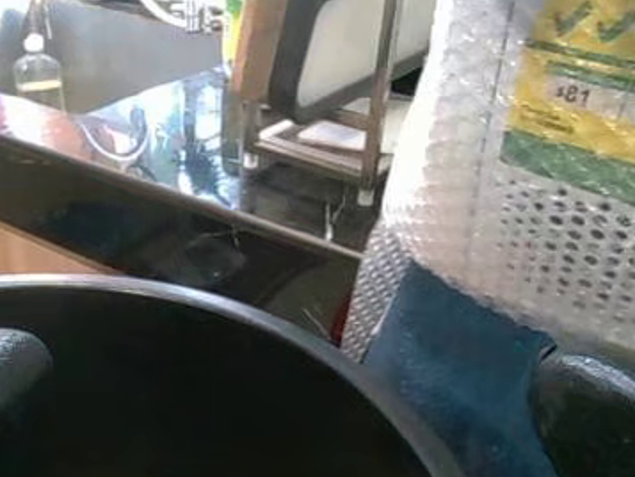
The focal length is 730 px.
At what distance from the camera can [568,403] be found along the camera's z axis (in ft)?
0.31

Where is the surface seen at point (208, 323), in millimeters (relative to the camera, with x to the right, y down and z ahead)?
(-44, 34, 282)

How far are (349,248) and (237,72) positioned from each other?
0.465 ft

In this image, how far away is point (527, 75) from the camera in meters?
0.26

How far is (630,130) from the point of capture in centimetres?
24.8

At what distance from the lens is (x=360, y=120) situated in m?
0.54

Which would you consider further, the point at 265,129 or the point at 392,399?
the point at 265,129

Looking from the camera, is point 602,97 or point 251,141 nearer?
point 602,97

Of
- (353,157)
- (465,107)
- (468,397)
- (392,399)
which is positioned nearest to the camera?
(392,399)

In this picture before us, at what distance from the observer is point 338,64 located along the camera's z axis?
49.6 cm

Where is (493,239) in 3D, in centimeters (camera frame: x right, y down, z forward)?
(7.0, 0.1, 30.3)

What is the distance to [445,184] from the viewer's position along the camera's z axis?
0.31 metres

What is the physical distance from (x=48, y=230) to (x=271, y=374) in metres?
0.48

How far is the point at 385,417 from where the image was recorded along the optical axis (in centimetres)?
22.6

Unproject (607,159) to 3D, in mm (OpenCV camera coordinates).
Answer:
(96, -26, 257)

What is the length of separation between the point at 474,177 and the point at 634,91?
6.9cm

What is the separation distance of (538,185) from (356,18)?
0.25m

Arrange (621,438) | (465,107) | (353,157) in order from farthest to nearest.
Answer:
(353,157) > (465,107) > (621,438)

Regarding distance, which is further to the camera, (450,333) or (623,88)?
(450,333)

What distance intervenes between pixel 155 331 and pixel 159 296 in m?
0.02

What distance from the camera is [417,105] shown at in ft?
1.04

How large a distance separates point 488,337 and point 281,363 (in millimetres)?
111

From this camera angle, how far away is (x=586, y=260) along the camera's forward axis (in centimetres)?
28.2
